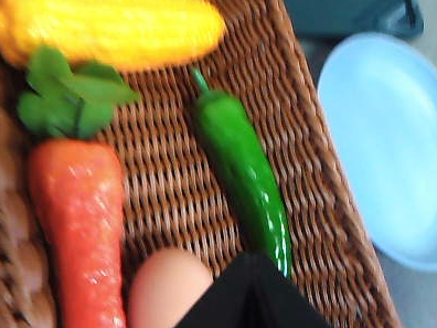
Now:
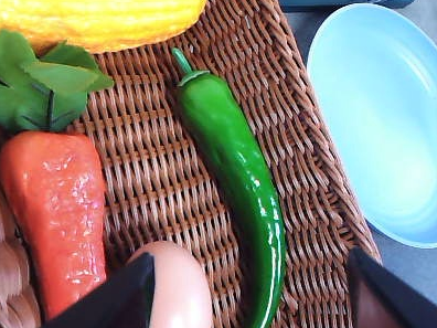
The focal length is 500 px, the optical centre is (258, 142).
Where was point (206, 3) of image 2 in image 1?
[225, 30]
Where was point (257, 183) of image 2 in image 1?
[267, 199]
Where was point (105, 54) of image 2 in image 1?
[129, 72]
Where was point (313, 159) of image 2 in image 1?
[321, 178]
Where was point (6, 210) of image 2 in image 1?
[32, 211]
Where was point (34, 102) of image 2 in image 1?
[64, 112]
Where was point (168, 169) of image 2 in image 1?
[181, 181]
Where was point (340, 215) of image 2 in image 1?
[345, 232]
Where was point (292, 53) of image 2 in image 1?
[305, 77]
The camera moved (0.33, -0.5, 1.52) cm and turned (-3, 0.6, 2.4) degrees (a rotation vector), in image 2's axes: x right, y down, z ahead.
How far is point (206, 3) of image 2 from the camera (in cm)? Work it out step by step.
Match in image 1: (225, 30)
Lens distortion: small
Without the rotation = (225, 30) rotated by (3, -0.6, -2.4) degrees = (214, 4)
Disparity in x = 214 - 206 = 8 px, too small to triangulate
Depth: about 31.7 cm
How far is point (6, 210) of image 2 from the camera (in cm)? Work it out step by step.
Match in image 1: (32, 211)
Lens distortion: small
Without the rotation = (32, 211) rotated by (3, -0.6, -2.4) degrees = (30, 194)
Disparity in x = 30 - 6 = 24 px
Pixels from centre = 30 - 258 = -228 px
Depth = (focal length * move right - pixels from centre * move ahead) / disparity = (500 * 0.33 - (-228) * 1.52) / 24 = (165 - (-346.56)) / 24 = 511.56 / 24 = 21.3 cm
